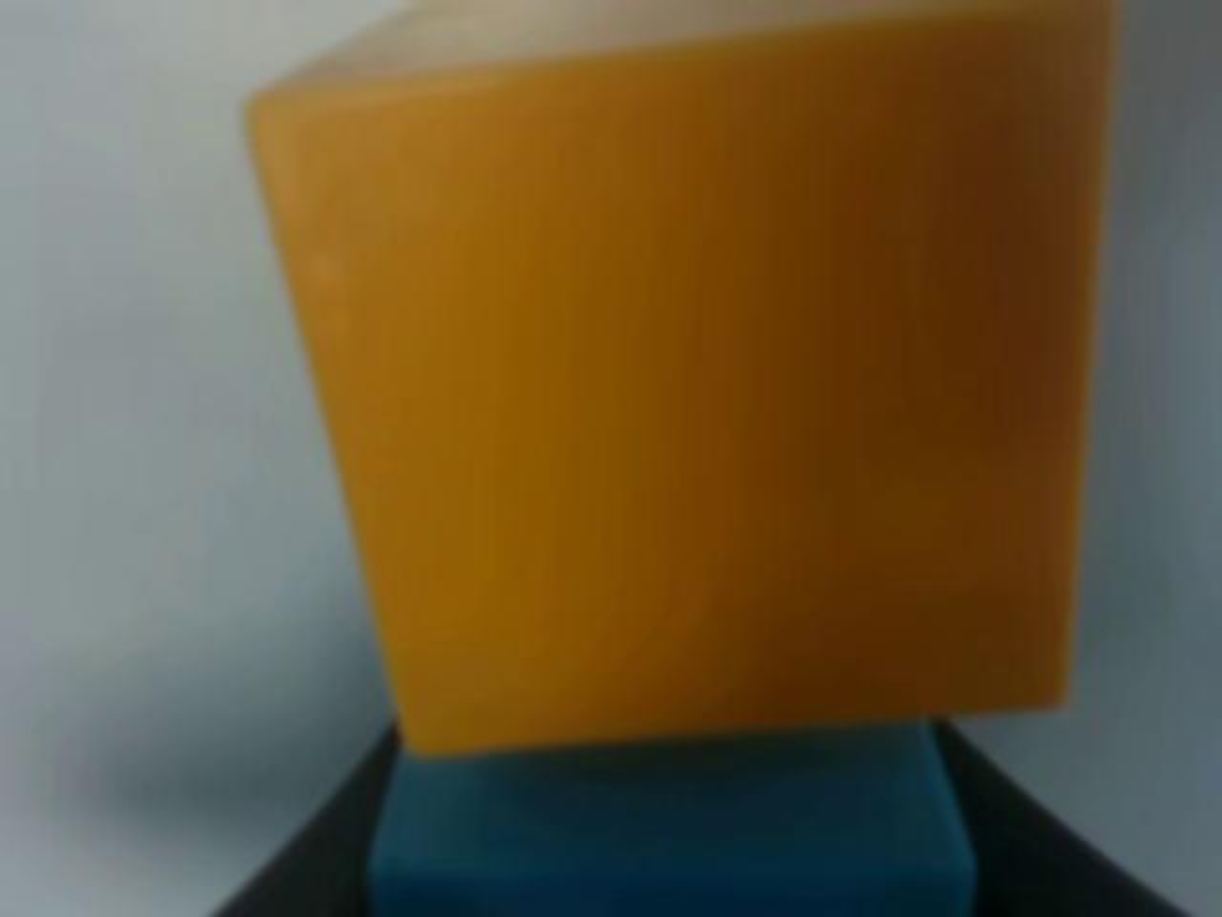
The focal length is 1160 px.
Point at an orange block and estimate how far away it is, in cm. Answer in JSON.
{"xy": [688, 381], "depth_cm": 7.3}
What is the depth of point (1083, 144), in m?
0.066
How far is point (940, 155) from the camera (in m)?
0.066
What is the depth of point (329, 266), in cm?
7.0
